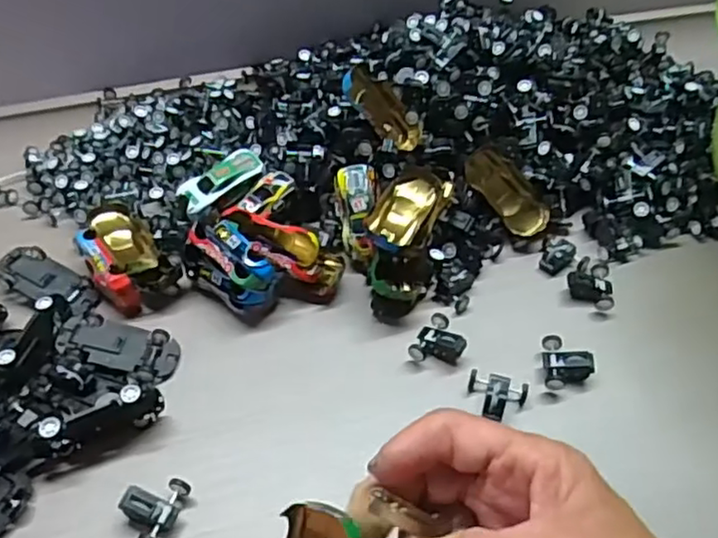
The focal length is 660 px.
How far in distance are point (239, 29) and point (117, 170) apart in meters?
0.27

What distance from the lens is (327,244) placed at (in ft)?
1.40

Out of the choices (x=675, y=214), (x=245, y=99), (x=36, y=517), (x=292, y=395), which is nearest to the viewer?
(x=36, y=517)

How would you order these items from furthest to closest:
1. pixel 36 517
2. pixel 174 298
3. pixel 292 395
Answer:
pixel 174 298 > pixel 292 395 > pixel 36 517

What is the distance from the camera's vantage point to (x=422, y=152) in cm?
44.1

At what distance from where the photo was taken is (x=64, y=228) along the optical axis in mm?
442

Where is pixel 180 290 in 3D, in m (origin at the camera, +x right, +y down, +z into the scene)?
(-0.110, 0.013, 0.402)

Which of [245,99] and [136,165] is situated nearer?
[136,165]

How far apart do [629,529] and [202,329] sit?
251 millimetres

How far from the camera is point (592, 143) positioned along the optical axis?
1.551 ft

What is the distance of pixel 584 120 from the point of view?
471 millimetres

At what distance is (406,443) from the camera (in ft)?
0.78

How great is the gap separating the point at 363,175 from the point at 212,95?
16.6 cm

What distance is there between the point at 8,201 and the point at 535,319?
36.4cm

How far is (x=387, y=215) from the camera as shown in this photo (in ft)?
1.32

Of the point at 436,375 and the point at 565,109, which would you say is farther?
the point at 565,109

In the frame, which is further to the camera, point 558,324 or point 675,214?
point 675,214

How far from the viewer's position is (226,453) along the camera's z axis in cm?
33.6

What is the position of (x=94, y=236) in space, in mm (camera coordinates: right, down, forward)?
(-164, -20, 403)

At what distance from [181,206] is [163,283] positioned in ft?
0.23

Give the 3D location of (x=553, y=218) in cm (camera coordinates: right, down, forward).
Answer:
(13.3, -3.4, 45.8)

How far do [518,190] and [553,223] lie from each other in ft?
0.12

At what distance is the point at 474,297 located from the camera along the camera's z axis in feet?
1.35
